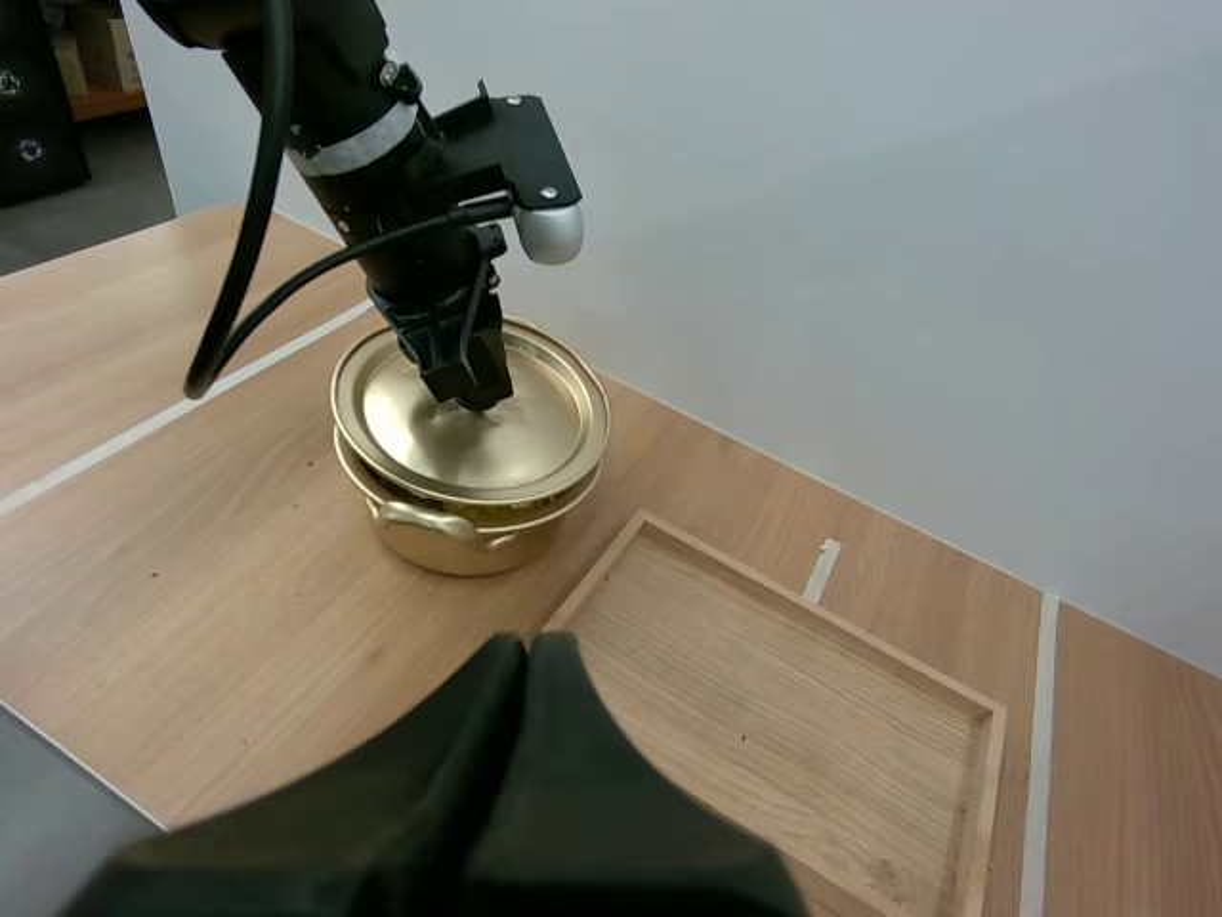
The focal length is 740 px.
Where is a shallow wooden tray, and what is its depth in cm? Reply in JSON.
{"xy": [812, 734], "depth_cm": 42.5}
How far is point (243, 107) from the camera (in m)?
0.69
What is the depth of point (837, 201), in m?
0.48
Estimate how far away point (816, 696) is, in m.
0.44
